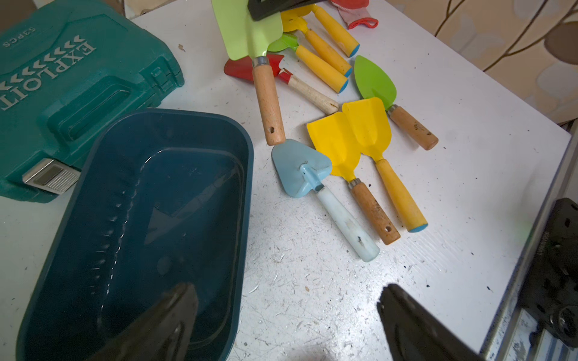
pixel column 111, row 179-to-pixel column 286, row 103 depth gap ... 10.8 cm.
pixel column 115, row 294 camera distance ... 22.3 cm.
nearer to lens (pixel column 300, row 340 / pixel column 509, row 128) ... Pixel column 300, row 340.
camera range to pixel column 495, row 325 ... 25.4 cm.
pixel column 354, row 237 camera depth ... 24.7 cm.
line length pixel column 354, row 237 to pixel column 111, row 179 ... 29.2 cm.
